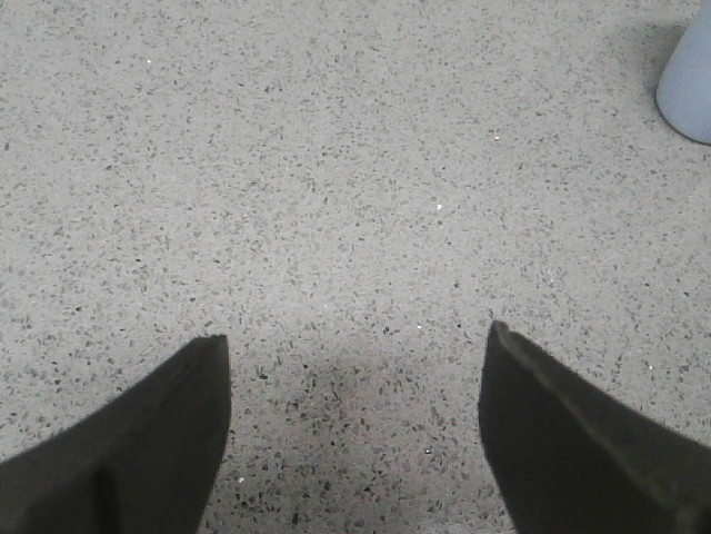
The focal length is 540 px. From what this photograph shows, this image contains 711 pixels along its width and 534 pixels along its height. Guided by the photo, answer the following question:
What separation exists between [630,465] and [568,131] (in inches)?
10.30

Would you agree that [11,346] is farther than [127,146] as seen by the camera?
No

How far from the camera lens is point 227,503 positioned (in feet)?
0.677

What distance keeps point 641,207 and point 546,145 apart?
0.058 metres

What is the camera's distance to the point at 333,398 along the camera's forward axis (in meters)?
0.227

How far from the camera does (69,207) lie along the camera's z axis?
250 millimetres

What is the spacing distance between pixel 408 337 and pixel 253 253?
0.080m

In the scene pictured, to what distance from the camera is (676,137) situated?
0.307 metres

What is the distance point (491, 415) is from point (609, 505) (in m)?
0.038

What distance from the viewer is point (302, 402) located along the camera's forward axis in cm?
22.5

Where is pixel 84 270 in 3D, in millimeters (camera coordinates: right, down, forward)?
(-118, 12, 238)

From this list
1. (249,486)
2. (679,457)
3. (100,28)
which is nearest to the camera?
(679,457)

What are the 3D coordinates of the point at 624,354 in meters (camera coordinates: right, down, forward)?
(0.122, 0.051, 0.249)

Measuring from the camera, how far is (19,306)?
0.229 meters

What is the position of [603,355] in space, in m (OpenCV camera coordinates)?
(0.112, 0.051, 0.248)

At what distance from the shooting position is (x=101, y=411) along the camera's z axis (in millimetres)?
82

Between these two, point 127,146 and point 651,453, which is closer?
point 651,453

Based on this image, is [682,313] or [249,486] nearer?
[249,486]

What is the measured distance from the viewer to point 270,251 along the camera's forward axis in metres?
0.251

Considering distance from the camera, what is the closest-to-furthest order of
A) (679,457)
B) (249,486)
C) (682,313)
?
(679,457) → (249,486) → (682,313)

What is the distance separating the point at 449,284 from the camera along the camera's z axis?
25.4cm

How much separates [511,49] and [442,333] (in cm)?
18.0

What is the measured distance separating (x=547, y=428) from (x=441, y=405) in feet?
0.488
